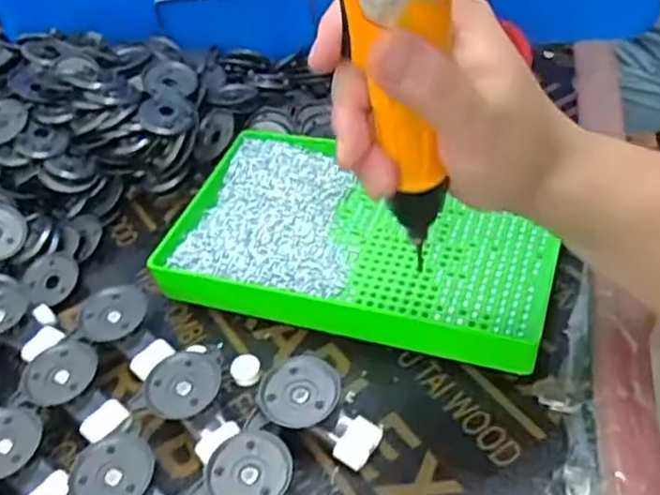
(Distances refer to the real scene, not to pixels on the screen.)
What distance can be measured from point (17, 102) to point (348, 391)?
345 mm

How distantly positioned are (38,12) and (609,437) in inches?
24.01

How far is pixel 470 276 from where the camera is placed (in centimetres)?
44.6

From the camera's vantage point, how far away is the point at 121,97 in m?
0.534

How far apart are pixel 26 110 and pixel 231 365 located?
27.2cm

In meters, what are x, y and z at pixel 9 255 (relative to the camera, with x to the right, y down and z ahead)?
(-0.232, 0.006, 0.511)

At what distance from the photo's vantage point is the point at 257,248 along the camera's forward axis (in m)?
0.480

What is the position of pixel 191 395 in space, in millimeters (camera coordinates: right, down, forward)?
(-77, 82, 395)

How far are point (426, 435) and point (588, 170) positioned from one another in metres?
0.167

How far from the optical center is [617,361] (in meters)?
0.394

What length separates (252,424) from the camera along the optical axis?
1.240 ft

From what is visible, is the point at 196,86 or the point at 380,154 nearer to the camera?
the point at 380,154

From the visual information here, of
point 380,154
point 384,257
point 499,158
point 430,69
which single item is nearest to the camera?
point 430,69

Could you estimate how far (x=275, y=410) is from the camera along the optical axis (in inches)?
14.92

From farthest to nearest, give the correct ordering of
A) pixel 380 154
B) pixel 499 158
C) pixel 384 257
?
pixel 384 257 > pixel 380 154 > pixel 499 158

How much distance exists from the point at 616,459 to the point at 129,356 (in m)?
0.282

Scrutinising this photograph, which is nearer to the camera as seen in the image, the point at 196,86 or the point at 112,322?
the point at 112,322

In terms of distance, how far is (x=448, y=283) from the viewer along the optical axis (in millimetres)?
443

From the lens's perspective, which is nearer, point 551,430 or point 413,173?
point 413,173

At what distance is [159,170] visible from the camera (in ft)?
1.768

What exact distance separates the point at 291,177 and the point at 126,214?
0.447ft

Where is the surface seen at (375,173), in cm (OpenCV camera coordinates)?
(2.0, -3.3, 31.8)

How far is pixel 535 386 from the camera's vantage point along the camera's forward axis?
39.6 cm
